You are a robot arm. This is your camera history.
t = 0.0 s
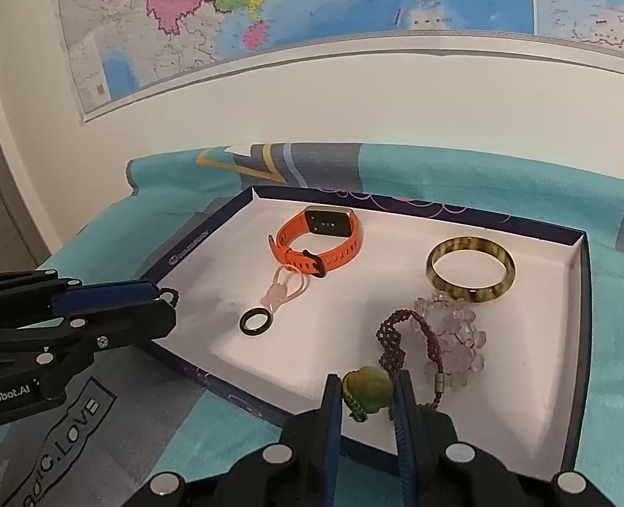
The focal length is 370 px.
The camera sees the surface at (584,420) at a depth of 132 mm.
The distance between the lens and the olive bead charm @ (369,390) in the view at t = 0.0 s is 116 mm.
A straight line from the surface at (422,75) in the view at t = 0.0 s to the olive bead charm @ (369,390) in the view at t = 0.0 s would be 284 mm long.
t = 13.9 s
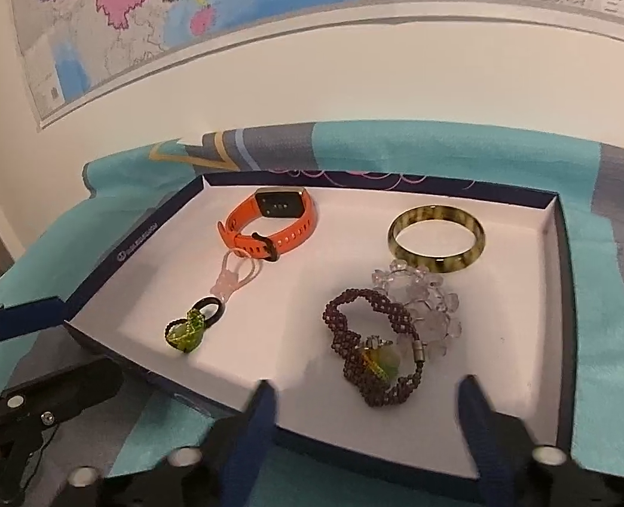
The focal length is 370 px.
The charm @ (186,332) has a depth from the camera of 197 mm.
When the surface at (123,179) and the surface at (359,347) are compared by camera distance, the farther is the surface at (123,179).
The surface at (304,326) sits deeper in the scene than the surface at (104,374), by 72 mm.
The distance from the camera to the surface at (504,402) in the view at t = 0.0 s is 155 mm.
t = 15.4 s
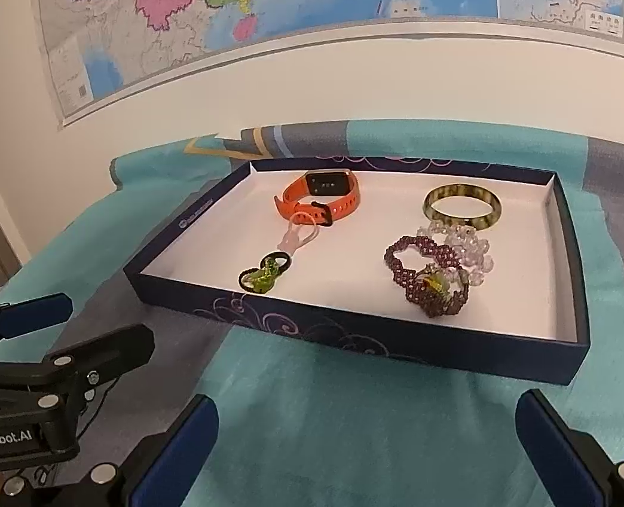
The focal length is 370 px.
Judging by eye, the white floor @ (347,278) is 236 mm from the camera.
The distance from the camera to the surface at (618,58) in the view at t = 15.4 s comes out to 225 mm.
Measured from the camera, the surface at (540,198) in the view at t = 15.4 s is 262 mm away.
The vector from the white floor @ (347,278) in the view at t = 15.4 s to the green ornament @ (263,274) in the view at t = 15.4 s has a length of 56 mm.
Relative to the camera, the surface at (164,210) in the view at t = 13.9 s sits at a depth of 300 mm.
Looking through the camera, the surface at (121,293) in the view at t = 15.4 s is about 285 mm away.
